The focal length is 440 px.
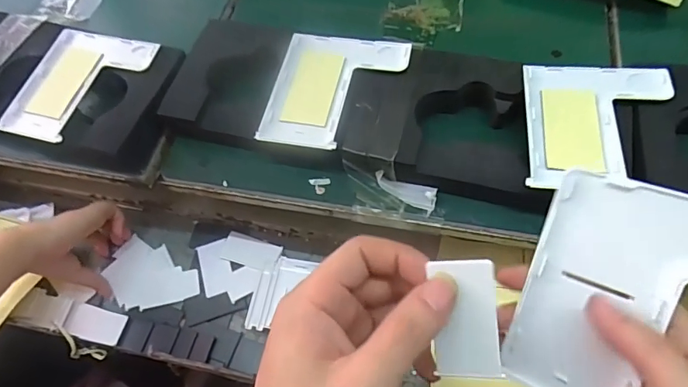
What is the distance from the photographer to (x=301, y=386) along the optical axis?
19.0 cm

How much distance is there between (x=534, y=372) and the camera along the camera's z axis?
24.7cm

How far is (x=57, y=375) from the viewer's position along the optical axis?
64.8 centimetres

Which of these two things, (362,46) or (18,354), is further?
(18,354)

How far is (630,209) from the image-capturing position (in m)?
0.224

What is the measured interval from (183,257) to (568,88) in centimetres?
40.7

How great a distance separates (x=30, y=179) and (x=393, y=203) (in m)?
0.454

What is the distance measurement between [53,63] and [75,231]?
169 mm

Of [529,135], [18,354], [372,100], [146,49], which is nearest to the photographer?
[529,135]

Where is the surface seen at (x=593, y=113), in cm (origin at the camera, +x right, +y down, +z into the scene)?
(19.8, -6.4, 35.3)

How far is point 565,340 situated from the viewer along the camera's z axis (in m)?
0.241

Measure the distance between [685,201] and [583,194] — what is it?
0.140ft

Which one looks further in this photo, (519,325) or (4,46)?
(4,46)

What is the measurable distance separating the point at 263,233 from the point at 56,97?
0.237 meters

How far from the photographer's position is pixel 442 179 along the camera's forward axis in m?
0.359

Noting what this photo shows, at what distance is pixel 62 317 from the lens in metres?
0.437

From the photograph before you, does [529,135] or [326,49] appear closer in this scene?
[529,135]

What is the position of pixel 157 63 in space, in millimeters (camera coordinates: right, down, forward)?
(-178, -124, 424)

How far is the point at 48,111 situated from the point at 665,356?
1.616ft

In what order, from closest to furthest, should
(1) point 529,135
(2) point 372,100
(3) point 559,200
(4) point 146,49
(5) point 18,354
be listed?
1. (3) point 559,200
2. (1) point 529,135
3. (2) point 372,100
4. (4) point 146,49
5. (5) point 18,354

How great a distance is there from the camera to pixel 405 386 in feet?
1.314

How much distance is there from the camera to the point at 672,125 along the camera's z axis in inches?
14.08

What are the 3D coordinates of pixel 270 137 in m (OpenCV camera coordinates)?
(-0.062, -0.047, 0.374)
